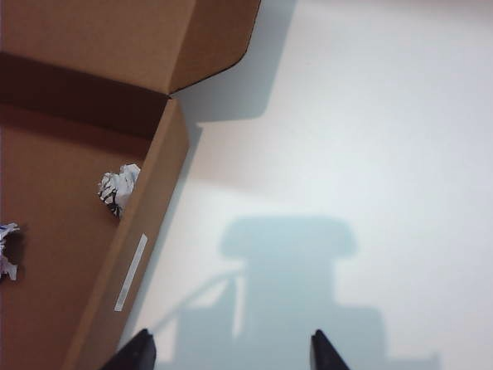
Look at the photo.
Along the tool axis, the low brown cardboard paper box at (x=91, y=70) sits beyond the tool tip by 15.9cm.
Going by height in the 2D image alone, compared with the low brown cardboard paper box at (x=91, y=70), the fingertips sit lower.
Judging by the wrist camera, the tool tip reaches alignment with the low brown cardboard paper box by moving up.
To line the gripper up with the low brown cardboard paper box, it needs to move 9.6cm left.
